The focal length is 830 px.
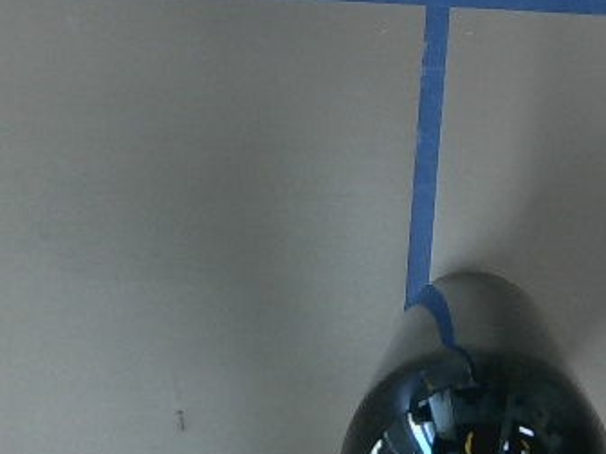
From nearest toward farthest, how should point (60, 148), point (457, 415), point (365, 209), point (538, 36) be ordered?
point (457, 415) < point (538, 36) < point (365, 209) < point (60, 148)

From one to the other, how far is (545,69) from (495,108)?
0.03m

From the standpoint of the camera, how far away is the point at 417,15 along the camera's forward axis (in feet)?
1.14

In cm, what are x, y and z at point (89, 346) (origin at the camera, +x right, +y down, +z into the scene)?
(-9.6, 5.4, 39.5)

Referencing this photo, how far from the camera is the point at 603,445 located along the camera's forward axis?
207mm

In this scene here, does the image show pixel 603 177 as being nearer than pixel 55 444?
Yes

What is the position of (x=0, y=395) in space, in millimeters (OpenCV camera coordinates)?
(-138, 78, 407)

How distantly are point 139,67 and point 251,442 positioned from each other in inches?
6.85

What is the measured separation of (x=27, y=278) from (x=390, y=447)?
0.24 meters

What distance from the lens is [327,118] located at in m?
0.36

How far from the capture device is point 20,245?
1.302 ft

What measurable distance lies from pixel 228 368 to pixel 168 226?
2.71 inches

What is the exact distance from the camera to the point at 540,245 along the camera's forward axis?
1.138ft

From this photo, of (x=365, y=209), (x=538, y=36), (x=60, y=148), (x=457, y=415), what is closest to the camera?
(x=457, y=415)

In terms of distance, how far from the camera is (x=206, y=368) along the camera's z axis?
0.39m

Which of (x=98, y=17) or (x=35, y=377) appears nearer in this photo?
(x=98, y=17)

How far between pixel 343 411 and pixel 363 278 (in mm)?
61

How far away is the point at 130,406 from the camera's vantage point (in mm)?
394

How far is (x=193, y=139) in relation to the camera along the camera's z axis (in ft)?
1.23

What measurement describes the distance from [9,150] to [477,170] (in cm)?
20.8

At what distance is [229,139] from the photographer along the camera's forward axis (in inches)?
14.59

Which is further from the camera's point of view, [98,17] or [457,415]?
[98,17]

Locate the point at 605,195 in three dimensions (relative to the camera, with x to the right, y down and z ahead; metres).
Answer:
(0.127, -0.013, 0.339)
